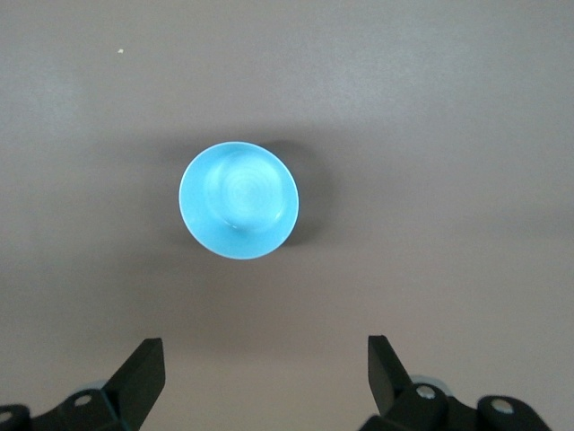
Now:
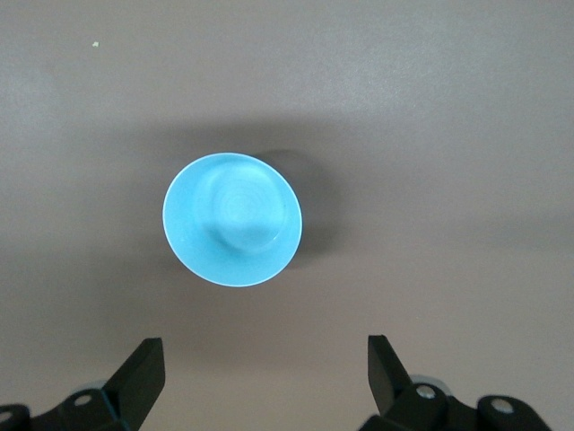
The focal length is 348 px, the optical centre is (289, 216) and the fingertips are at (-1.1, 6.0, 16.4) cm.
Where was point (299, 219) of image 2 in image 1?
[297, 200]
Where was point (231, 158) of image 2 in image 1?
[238, 148]
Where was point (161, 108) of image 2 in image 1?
[176, 106]
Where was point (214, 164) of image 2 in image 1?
[223, 153]
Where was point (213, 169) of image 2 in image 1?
[221, 158]
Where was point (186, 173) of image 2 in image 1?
[198, 161]
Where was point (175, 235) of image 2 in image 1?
[189, 215]
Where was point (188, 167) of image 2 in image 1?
[201, 155]
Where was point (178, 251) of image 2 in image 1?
[191, 228]
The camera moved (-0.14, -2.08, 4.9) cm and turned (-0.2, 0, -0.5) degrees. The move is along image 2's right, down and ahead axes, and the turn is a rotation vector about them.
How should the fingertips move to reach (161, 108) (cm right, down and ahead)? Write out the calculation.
In image 1: (176, 106)
Lens distortion: small
With the camera's turn undone = (176, 106) rotated by (0.2, 0, 0.5) degrees = (177, 104)
Parallax in x = 177 - 161 = 16 px
Pixels from centre = 177 - 289 = -112 px
Depth = (focal length * move right - pixels from centre * move ahead) / parallax = (348 * (-0.14) - (-112) * 4.9) / 16 = (-48.72 - (-548.8)) / 16 = 500.08 / 16 = 31.3 cm
Right of the camera = (x - centre x) * depth / focal length = (161 - 289) * 31.3 / 348 = -11.5 cm
Down from the camera = (y - centre y) * depth / focal length = (108 - 216) * 31.3 / 348 = -9.7 cm
Offset = (right, down, depth) - fingertips = (-11.5, -9.7, 31.3) - (-1.1, 6.0, 16.4) = (-10.4, -15.7, 14.9) cm
Is that point where the fingertips would close? no
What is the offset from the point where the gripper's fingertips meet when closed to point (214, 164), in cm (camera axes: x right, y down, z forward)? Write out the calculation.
In image 1: (223, 153)
Lens distortion: small
With the camera's turn undone = (223, 153) rotated by (0.2, 0, 0.5) degrees = (224, 151)
Parallax in y = 151 - 164 = -13 px
Pixels from centre = 151 - 216 = -65 px
Depth = (focal length * move down - pixels from centre * move ahead) / parallax = (348 * (-2.08) - (-65) * 4.9) / (-13) = (-723.84 - (-318.5)) / (-13) = -405.34 / (-13) = 31.2 cm
Right of the camera = (x - centre x) * depth / focal length = (214 - 289) * 31.2 / 348 = -6.7 cm
Down from the camera = (y - centre y) * depth / focal length = (164 - 216) * 31.2 / 348 = -4.7 cm
Offset = (right, down, depth) - fingertips = (-6.7, -4.7, 31.2) - (-1.1, 6.0, 16.4) = (-5.6, -10.7, 14.8) cm
Is that point where the fingertips would close? no
